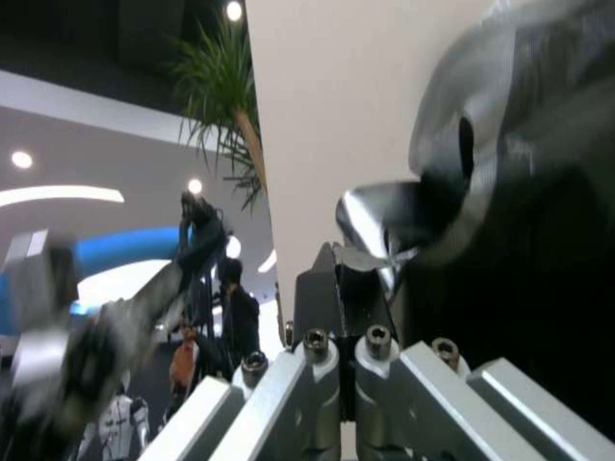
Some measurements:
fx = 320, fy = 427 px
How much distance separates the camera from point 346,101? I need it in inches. 22
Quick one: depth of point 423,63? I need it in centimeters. 41
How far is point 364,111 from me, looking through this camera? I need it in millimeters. 513
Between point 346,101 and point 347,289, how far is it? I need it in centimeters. 48
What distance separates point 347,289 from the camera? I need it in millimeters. 116
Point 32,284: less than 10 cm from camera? No
